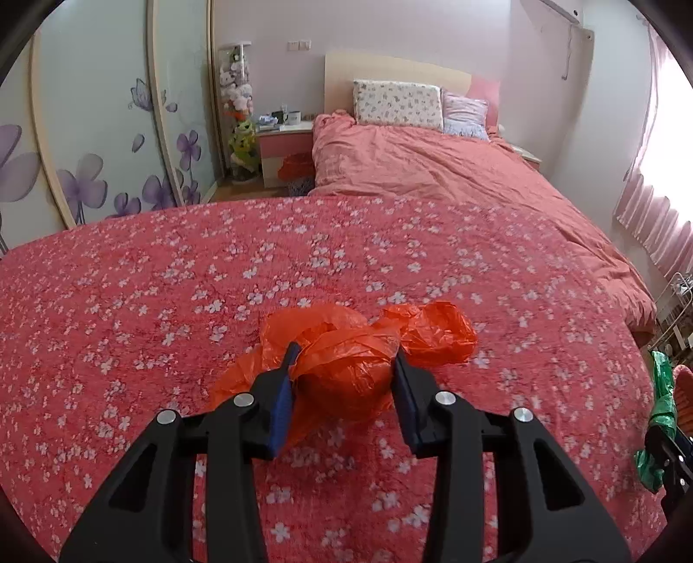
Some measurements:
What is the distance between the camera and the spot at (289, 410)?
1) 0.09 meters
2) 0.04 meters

1

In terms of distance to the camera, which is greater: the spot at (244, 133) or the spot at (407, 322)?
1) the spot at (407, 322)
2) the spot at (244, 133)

2

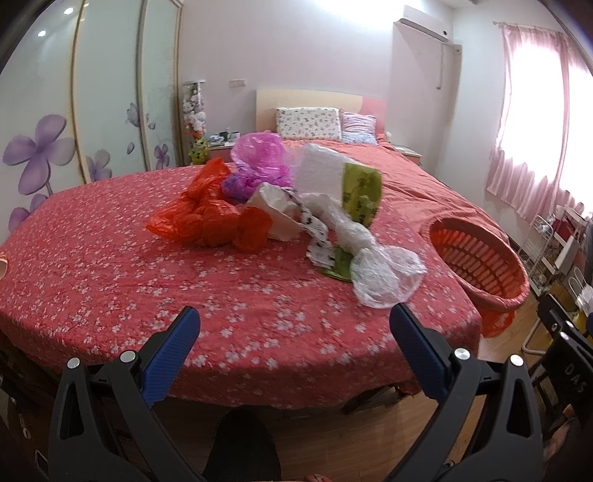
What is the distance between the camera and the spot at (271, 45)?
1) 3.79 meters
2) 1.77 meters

2

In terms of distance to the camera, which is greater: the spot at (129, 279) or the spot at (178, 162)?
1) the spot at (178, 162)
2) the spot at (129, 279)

1

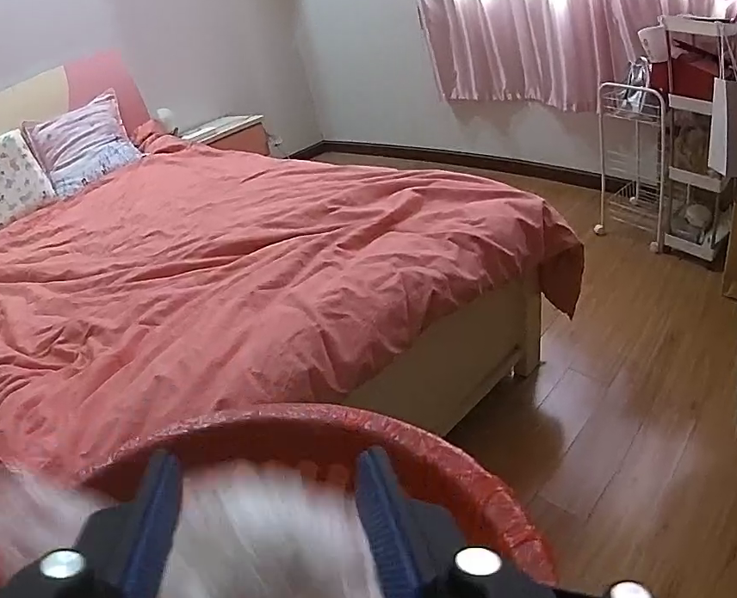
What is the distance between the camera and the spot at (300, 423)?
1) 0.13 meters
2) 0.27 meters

2

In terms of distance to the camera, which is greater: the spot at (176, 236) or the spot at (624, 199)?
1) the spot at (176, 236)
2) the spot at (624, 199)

2

